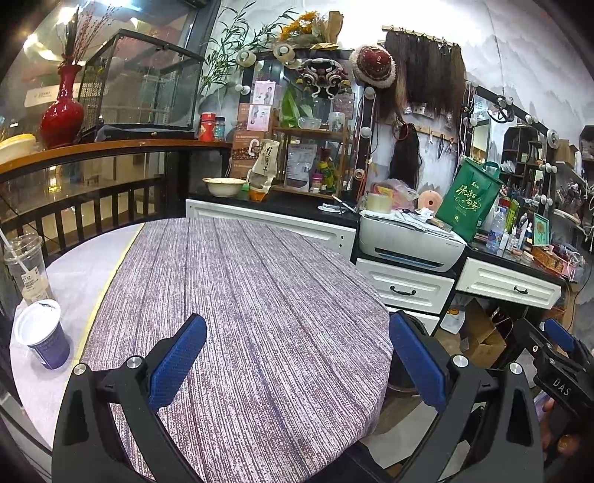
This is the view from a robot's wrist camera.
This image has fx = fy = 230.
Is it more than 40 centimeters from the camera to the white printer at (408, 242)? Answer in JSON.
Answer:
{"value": true}
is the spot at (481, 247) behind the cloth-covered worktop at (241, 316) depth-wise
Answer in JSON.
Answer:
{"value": true}
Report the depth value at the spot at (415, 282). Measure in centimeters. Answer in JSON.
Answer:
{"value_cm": 81.4}
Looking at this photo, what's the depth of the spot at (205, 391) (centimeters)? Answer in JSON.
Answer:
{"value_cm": 19.6}
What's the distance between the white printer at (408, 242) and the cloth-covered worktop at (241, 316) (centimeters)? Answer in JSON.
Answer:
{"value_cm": 63.9}
